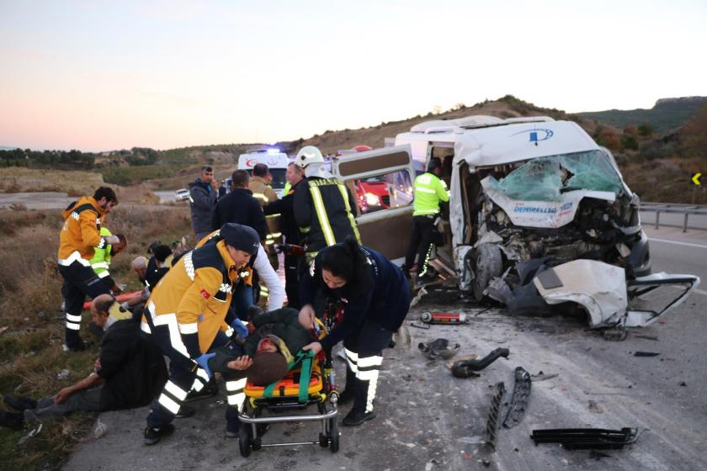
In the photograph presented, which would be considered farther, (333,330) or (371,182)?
(371,182)

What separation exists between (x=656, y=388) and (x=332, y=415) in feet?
9.54

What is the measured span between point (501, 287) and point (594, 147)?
7.22ft

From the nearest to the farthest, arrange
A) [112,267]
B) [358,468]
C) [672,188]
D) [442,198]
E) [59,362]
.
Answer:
[358,468] < [59,362] < [442,198] < [112,267] < [672,188]

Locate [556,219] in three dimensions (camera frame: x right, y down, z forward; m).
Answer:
(2.47, -0.20, 6.68)

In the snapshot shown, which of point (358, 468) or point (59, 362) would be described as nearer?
point (358, 468)

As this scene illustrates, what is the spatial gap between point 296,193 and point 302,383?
237 centimetres

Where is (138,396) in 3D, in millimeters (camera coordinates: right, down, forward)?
(-1808, 1355, 4613)

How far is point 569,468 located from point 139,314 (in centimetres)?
339

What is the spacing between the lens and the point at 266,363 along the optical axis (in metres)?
3.71

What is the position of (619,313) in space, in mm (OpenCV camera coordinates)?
(2911, 851, 5996)

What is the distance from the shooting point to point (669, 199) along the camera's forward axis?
21484mm

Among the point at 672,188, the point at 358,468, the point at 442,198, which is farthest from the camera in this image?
the point at 672,188

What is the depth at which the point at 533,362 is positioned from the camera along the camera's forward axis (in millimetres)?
5359

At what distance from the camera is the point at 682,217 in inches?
664

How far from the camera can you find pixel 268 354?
3760mm

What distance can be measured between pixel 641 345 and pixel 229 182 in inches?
396

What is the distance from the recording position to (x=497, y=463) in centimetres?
363

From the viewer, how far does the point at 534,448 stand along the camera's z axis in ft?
12.4

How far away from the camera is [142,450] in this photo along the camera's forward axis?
4.05 m

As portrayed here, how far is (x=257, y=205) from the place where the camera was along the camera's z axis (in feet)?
19.7

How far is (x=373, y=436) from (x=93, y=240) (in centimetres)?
363

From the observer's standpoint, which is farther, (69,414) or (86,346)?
(86,346)
